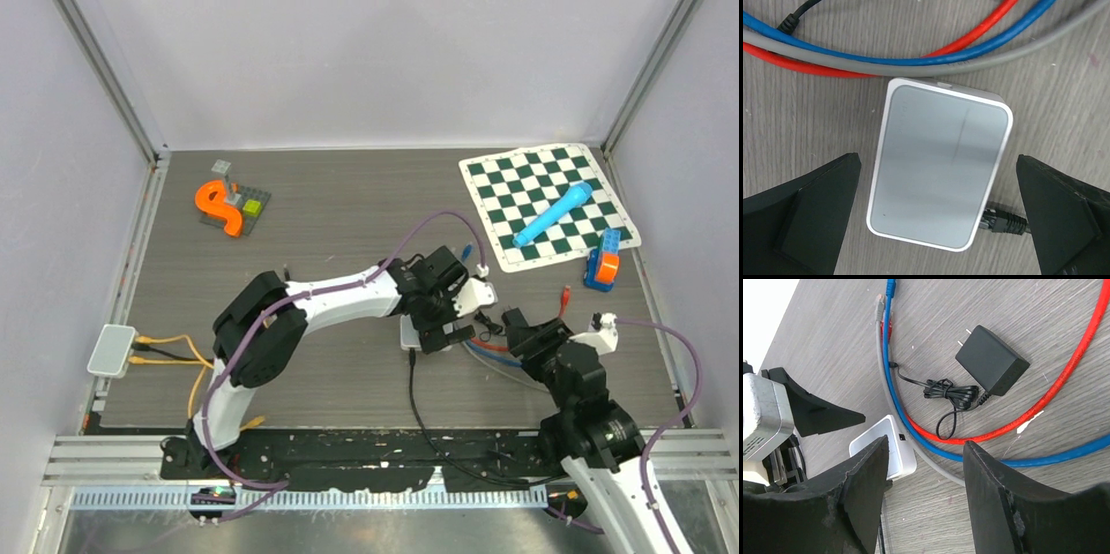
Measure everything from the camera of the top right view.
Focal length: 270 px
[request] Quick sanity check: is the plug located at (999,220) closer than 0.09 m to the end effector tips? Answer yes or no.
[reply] Yes
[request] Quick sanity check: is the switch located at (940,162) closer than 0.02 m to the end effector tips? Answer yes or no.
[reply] Yes
